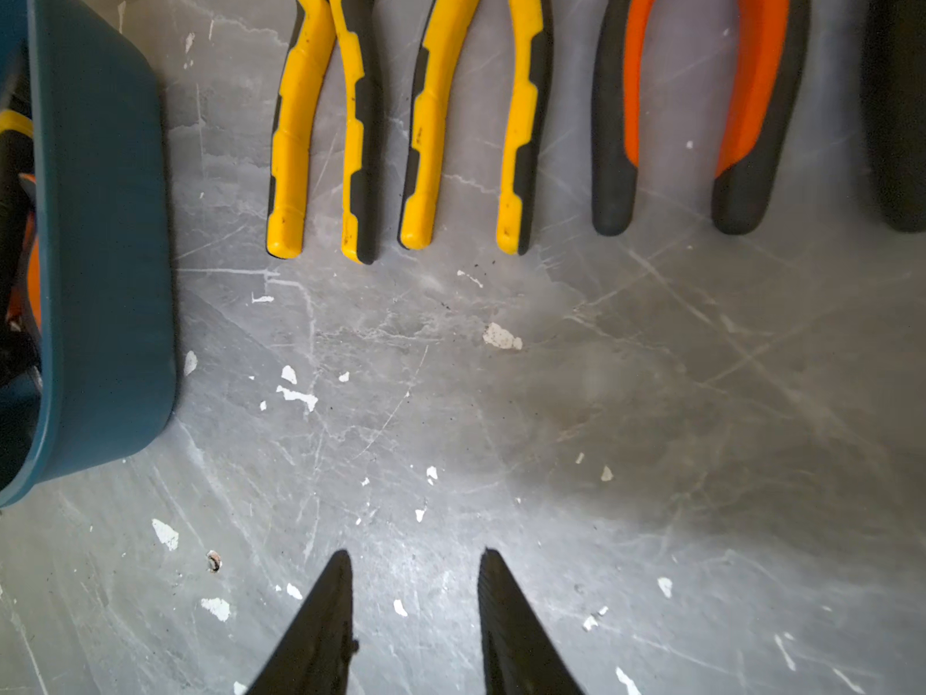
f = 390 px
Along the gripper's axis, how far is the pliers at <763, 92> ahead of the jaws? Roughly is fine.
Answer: 7 cm
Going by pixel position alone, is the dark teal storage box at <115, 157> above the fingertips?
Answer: yes
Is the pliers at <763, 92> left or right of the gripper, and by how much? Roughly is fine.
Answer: 10 cm to the right
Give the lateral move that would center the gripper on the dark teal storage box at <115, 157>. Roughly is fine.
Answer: 14 cm to the left
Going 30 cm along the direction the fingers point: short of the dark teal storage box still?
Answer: no
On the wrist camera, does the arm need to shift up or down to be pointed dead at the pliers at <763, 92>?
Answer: up
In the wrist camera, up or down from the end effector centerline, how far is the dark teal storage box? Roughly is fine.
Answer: 8 cm up
